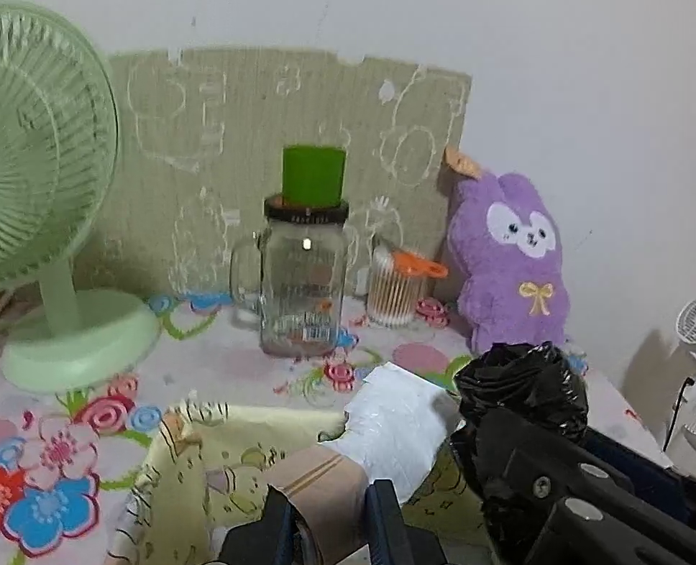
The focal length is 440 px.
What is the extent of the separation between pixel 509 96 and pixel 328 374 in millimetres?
387

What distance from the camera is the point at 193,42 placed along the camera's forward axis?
15.68 inches

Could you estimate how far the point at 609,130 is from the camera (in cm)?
51.1

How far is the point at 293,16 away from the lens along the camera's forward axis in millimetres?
406

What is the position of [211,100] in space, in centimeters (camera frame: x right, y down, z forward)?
(-14.0, -19.9, 43.0)

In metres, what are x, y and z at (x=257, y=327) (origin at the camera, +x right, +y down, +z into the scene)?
(-0.093, 0.045, 0.449)

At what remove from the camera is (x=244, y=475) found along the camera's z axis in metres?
0.20

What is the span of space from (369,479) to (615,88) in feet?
2.02

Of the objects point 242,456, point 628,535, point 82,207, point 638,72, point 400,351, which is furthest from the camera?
point 638,72

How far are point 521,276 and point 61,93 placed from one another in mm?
424

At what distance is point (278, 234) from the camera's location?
1.193 feet

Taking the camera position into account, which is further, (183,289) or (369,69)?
(183,289)

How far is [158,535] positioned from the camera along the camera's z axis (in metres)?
0.14

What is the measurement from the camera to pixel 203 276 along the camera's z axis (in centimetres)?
50.7

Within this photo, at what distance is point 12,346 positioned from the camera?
0.34 meters

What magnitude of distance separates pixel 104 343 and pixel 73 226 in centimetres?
14.0

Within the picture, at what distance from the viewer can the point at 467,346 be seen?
45.8 cm

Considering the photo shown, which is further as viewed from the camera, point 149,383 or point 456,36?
point 456,36

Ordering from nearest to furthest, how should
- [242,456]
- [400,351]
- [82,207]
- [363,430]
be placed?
[363,430], [242,456], [82,207], [400,351]

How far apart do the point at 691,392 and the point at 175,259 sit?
0.78m

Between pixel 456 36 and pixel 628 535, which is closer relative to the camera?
pixel 628 535

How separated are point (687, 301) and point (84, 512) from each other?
942mm

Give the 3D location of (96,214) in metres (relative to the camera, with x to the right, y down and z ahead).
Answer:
(-0.175, -0.056, 0.277)
